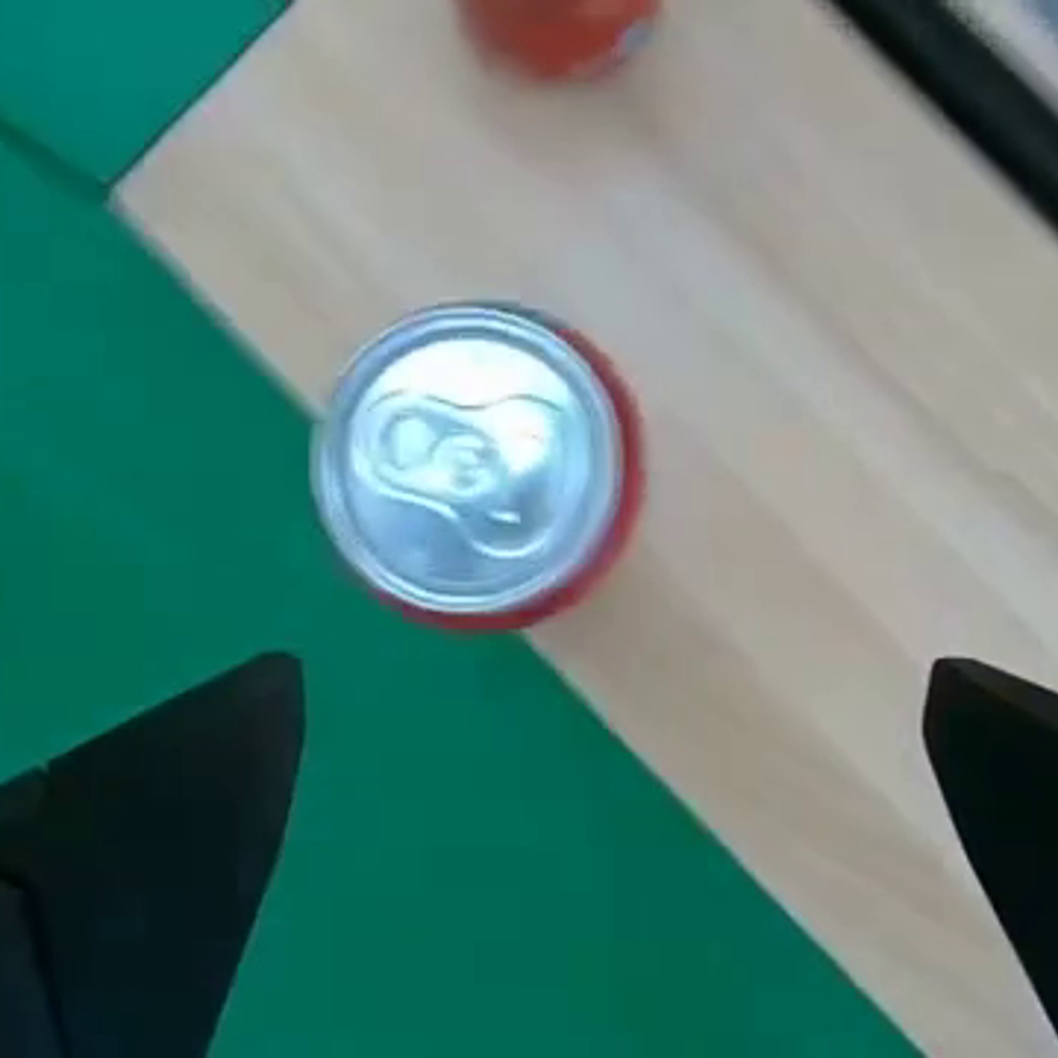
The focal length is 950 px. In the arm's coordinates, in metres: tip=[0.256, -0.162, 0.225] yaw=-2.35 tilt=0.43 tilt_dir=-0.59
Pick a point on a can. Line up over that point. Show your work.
Can: at (477, 451)
Spot straight below the gripper: (622, 637)
Error right in the image ≈ -0.021 m
Error up in the image ≈ 0.031 m
Image right, in the arm's axes = (cos(yaw), sin(yaw)) = (cos(-2.35), sin(-2.35)) = (-0.703, -0.711)
Image up, in the arm's axes = (-sin(yaw), cos(yaw)) = (0.711, -0.703)
Move = error right × image right + error up × image up = -0.021 × (-0.703, -0.711) + 0.031 × (0.711, -0.703) = (0.037, -0.007) m
Target = tip + move = (0.256, -0.162) + (0.037, -0.007) = (0.293, -0.169) m
Length of the move = √(0.037² + (-0.007)²) = 0.038 m
Lined up already (within 0.02 m)? 0.038 ≥ 0.02, so no
